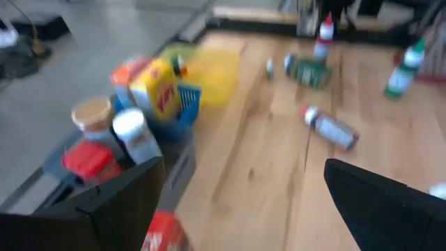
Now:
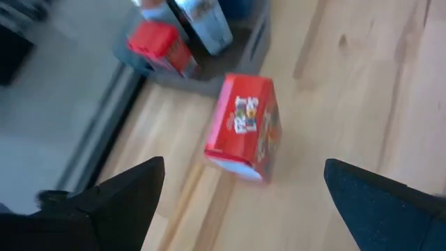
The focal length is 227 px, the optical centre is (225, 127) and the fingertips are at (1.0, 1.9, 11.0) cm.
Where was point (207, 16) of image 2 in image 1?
[142, 146]
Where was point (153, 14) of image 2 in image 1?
[95, 137]
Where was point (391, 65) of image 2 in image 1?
[285, 200]
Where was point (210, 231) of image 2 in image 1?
out of view
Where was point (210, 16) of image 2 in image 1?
[145, 146]
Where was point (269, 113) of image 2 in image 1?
[175, 244]
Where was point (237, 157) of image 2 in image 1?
out of view
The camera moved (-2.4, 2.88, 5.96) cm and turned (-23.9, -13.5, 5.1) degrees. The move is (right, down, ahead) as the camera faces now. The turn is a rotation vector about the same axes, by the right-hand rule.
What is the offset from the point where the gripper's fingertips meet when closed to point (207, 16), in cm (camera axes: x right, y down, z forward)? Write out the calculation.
In image 1: (142, 146)
Lens distortion: small
Without the rotation = (142, 146) rotated by (23.9, 13.5, -5.1) degrees = (195, 55)
Parallax in y = 55 - 16 = 39 px
Pixels from centre = 55 - 127 = -72 px
Depth = (focal length * move down - pixels from centre * move ahead) / parallax = (227 * 2.88 - (-72) * 5.96) / 39 = (653.76 - (-429.12)) / 39 = 1082.88 / 39 = 27.8 cm
Right of the camera: about -2.2 cm
Down from the camera: about -13.7 cm
Offset = (right, down, depth) - fingertips = (-2.2, -13.7, 27.8) - (1.0, 1.9, 11.0) = (-3.2, -15.6, 16.8) cm
Would the fingertips close on that exact spot? no
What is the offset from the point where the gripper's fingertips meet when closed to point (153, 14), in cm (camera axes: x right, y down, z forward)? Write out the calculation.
In image 1: (95, 137)
Lens distortion: small
Without the rotation = (95, 137) rotated by (23.9, 13.5, -5.1) degrees = (151, 51)
Parallax in y = 51 - 14 = 37 px
Pixels from centre = 51 - 127 = -76 px
Depth = (focal length * move down - pixels from centre * move ahead) / parallax = (227 * 2.88 - (-76) * 5.96) / 37 = (653.76 - (-452.96)) / 37 = 1106.72 / 37 = 29.9 cm
Right of the camera: about -9.6 cm
Down from the camera: about -15.0 cm
Offset = (right, down, depth) - fingertips = (-9.6, -15.0, 29.9) - (1.0, 1.9, 11.0) = (-10.6, -16.9, 18.9) cm
Would the fingertips close on that exact spot? no
